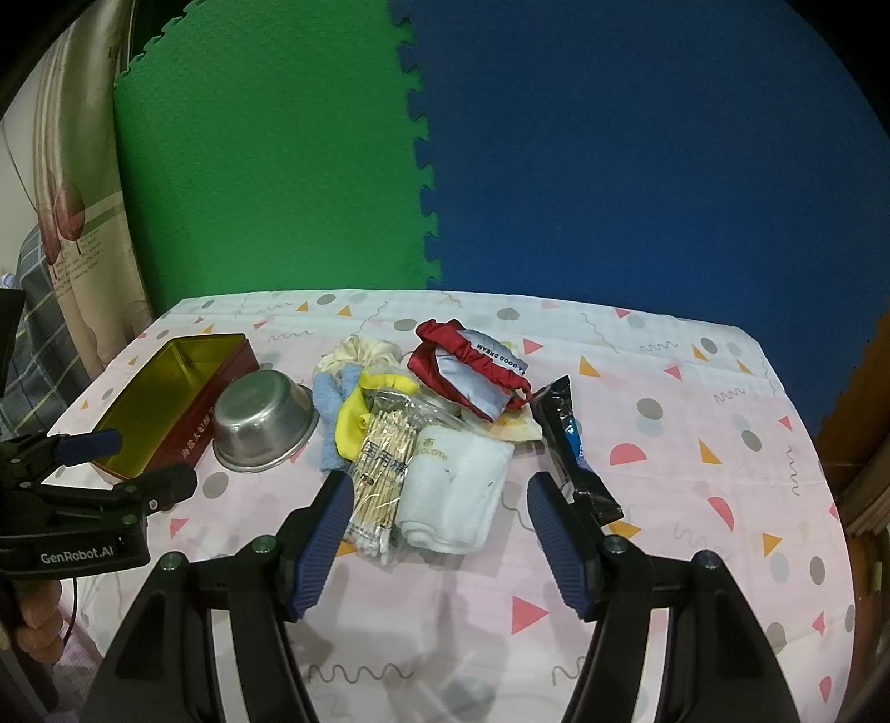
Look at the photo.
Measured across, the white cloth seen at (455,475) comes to 5.8 cm.
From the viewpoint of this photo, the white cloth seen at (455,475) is 21.1 cm away.
